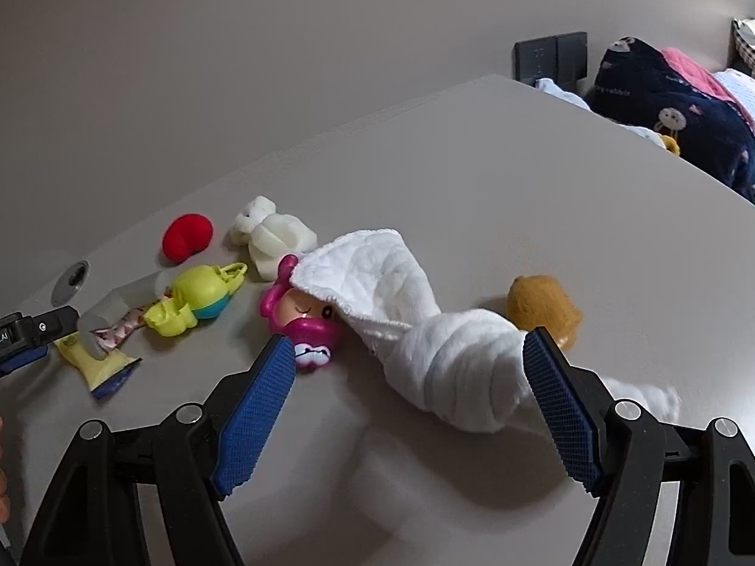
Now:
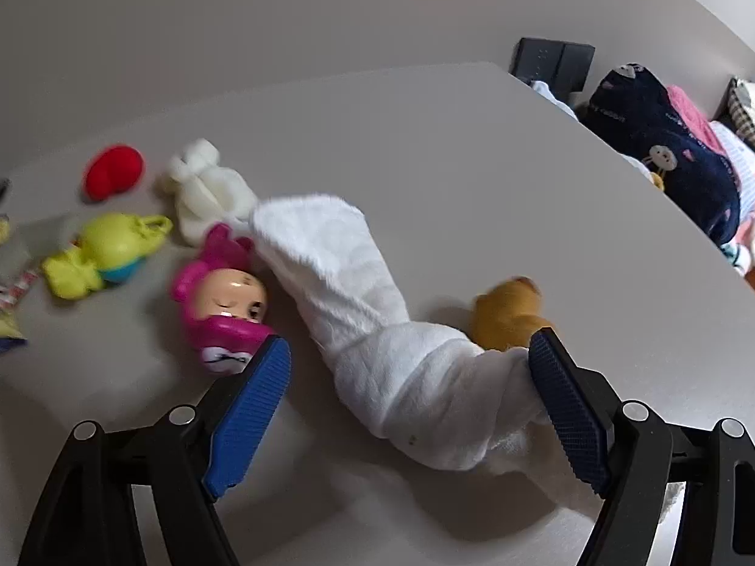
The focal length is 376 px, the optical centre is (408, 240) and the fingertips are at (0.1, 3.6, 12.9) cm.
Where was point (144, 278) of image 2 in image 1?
[232, 311]
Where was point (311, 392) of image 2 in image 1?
[370, 380]
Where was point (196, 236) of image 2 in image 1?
[270, 272]
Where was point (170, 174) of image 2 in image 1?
[239, 228]
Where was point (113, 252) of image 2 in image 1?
[203, 294]
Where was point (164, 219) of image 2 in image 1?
[240, 264]
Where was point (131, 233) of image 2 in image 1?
[216, 278]
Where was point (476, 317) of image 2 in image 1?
[508, 299]
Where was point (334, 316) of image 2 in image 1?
[374, 321]
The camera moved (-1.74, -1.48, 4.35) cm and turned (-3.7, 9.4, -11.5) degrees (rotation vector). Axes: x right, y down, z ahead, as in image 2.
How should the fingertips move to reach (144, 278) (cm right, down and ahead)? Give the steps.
Match in image 1: (232, 311)
Lens distortion: too large to triangulate
Depth by eye ≈ 17.0 cm
Right of the camera ≈ -14.6 cm
Down from the camera ≈ 2.1 cm
Offset = (right, down, depth) - fingertips = (-14.6, 2.1, 17.0) - (0.1, 3.6, 12.9) = (-14.7, -1.5, 4.1) cm
Would the fingertips close on that exact spot? no
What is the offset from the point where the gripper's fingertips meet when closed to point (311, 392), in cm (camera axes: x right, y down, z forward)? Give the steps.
Match in image 1: (370, 380)
Lens distortion: too large to triangulate
Depth by eye ≈ 14.9 cm
Right of the camera ≈ -4.2 cm
Down from the camera ≈ 6.6 cm
Offset = (right, down, depth) - fingertips = (-4.2, 6.6, 14.9) - (0.1, 3.6, 12.9) = (-4.3, 3.0, 2.0) cm
Would the fingertips close on that exact spot? no
